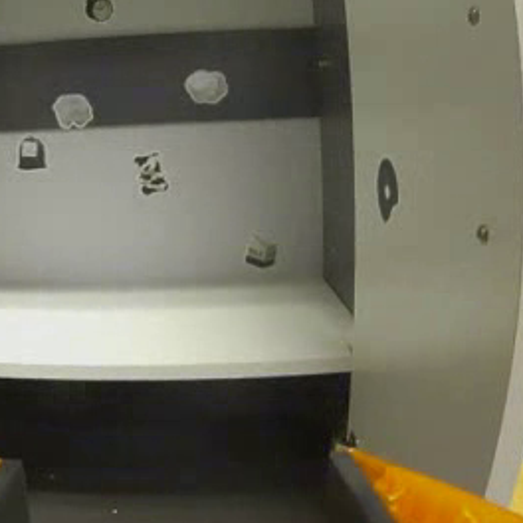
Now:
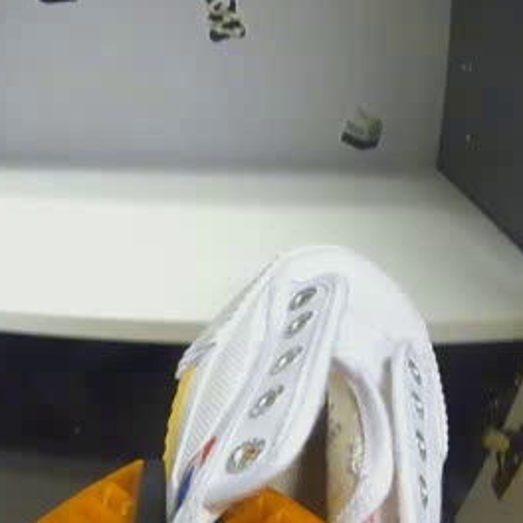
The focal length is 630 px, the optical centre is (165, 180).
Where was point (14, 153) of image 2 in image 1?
[4, 278]
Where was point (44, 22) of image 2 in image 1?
[22, 184]
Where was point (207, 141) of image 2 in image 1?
[145, 265]
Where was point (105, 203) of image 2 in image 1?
[67, 307]
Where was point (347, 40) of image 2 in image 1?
[245, 187]
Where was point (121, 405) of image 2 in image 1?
[73, 454]
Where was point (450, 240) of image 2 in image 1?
[311, 320]
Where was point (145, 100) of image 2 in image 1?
[98, 236]
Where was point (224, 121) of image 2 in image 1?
[157, 250]
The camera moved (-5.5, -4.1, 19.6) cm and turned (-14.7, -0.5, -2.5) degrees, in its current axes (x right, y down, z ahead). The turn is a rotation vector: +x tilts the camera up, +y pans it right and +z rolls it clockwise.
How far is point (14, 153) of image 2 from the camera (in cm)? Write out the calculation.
In image 1: (4, 278)
Lens distortion: too large to triangulate
Depth ≈ 59.2 cm
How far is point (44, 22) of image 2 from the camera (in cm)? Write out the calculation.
In image 1: (22, 184)
Lens distortion: too large to triangulate
Depth ≈ 54.3 cm
